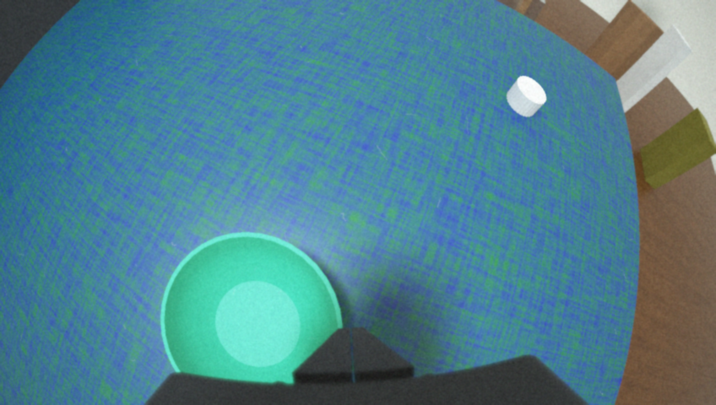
* **depth diff the spot at pixel x=518, y=35 - the cap @ x=526, y=96 (cm):** 10.0
* **viewer distance to the bowl @ x=246, y=310 (cm):** 20.6
* **the spot at pixel x=109, y=42 compared to the spot at pixel x=366, y=276, nearer:** spot at pixel x=366, y=276
* **distance from camera to the spot at pixel x=250, y=41 (cm):** 31.1
* **the spot at pixel x=416, y=252/the spot at pixel x=71, y=40 closer to camera:** spot at pixel x=416, y=252
* **straight-line distance the spot at pixel x=71, y=40 to the cap @ x=526, y=96 (cm):** 75.0
* **the spot at pixel x=622, y=206 depth estimate (cm):** 29.7
